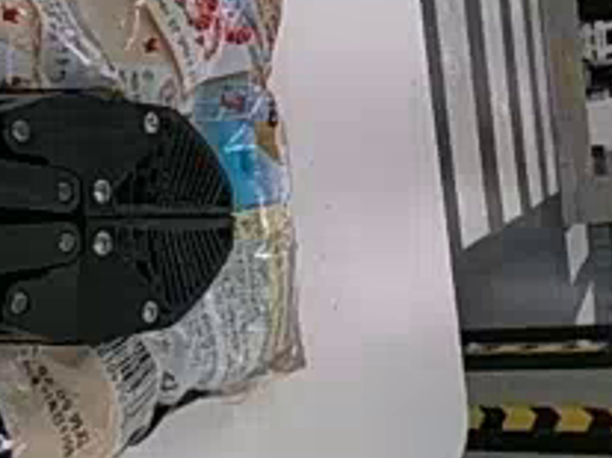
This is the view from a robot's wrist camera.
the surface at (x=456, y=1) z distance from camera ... 3.29m
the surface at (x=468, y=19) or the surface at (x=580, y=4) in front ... the surface at (x=468, y=19)
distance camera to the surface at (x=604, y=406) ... 2.16m
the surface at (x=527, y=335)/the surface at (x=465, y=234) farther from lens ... the surface at (x=465, y=234)
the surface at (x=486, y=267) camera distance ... 3.44m
